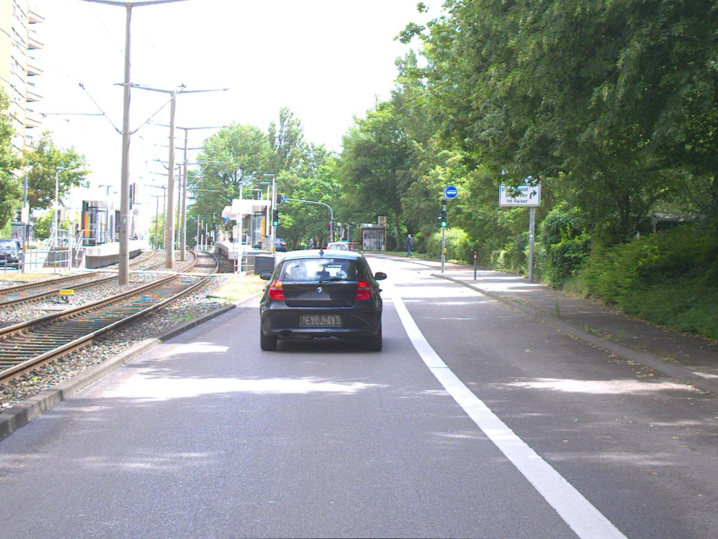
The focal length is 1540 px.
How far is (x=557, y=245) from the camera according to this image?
54162 millimetres

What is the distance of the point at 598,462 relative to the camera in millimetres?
10918

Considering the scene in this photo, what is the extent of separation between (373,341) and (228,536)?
42.6ft

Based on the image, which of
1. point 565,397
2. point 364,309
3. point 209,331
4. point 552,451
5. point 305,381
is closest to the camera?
point 552,451

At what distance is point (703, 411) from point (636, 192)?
2203 centimetres

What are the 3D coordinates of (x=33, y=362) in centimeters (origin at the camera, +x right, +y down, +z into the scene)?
(-426, 121, 2011)

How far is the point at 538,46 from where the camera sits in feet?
65.4

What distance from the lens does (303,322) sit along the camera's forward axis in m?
20.4

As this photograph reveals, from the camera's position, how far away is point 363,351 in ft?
71.0

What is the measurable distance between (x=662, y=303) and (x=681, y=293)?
45cm

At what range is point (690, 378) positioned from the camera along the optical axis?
17621 millimetres

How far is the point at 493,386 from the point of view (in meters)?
16.6

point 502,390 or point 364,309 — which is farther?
point 364,309

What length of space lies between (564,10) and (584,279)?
982 inches

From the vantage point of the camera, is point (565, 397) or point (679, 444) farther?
point (565, 397)

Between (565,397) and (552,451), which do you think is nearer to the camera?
(552,451)

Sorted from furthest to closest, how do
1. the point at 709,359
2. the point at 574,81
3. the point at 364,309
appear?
the point at 574,81
the point at 364,309
the point at 709,359

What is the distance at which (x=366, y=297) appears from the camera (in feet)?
66.2

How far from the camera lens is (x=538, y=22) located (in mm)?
21083

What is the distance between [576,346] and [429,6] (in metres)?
10.5

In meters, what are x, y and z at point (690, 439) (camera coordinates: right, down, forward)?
(2.65, 1.34, 12.29)

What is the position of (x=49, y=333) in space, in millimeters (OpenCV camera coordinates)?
(-5232, 1064, 25962)

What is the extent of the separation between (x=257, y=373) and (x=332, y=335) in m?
2.48
